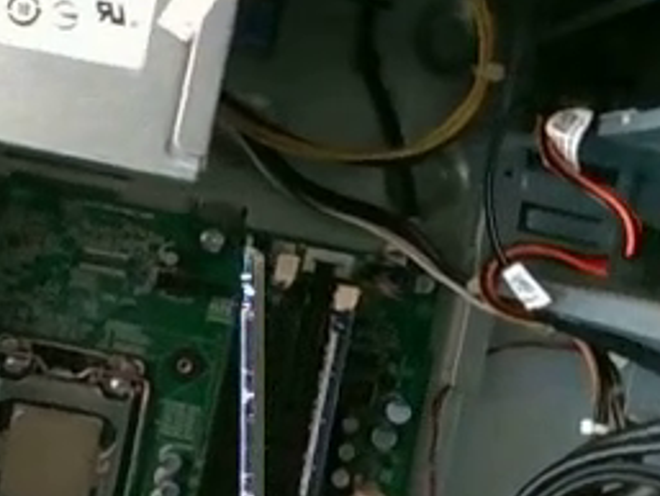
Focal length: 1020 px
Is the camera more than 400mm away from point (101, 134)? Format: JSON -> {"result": false}
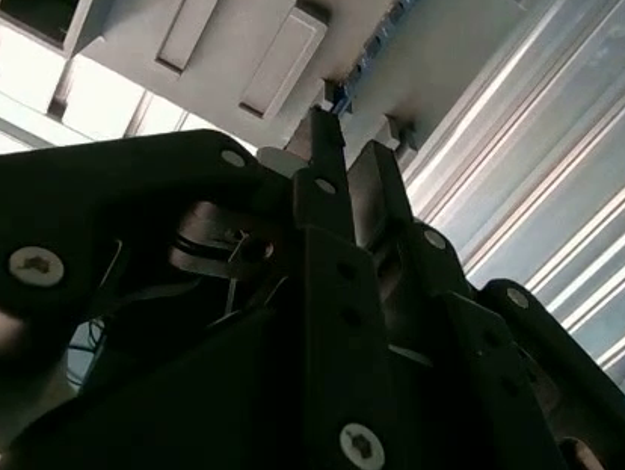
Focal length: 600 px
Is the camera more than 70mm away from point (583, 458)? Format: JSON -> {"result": true}
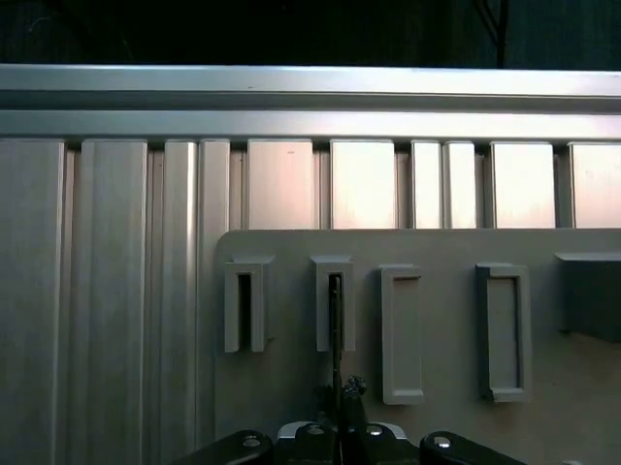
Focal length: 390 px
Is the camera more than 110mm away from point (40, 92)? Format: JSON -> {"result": true}
